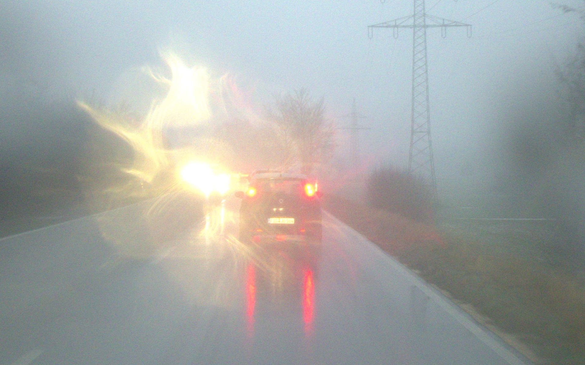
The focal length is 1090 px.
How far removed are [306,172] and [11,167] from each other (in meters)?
26.6

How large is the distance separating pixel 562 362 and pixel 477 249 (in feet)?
28.6

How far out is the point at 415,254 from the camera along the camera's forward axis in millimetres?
19045

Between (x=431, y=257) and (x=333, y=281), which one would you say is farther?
(x=333, y=281)

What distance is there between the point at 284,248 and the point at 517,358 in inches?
472

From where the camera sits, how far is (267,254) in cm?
2071

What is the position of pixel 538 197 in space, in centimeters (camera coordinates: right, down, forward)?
(215, 13, 956)

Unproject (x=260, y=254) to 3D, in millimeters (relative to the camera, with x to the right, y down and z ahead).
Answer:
(-606, 1351, 20651)

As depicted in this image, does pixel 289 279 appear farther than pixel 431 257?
Yes

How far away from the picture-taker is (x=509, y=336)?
397 inches

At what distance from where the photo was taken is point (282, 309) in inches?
816

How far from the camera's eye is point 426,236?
22000mm

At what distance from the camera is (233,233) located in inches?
820

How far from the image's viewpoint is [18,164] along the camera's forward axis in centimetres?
4475

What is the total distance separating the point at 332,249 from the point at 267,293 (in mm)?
1512

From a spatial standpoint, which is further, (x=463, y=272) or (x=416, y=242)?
(x=416, y=242)

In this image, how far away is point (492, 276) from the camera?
14.2 meters

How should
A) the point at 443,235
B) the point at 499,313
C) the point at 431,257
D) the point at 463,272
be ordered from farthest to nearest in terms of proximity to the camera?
1. the point at 443,235
2. the point at 431,257
3. the point at 463,272
4. the point at 499,313

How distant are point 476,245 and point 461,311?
572 cm

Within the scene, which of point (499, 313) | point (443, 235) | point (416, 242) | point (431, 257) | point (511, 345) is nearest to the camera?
point (511, 345)

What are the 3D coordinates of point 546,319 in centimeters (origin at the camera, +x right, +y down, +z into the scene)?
(245, 131, 1052)

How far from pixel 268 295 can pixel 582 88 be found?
7.77 meters

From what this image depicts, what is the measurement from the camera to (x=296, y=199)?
68.0 ft
